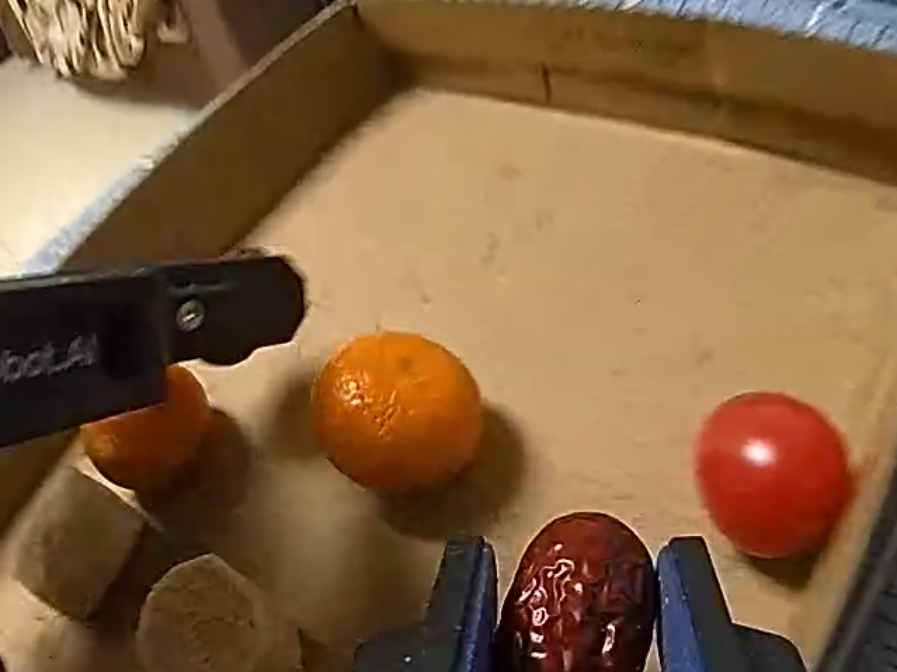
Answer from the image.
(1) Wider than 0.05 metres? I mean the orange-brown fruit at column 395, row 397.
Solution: no
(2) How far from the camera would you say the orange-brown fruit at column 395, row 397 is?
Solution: 0.168 metres
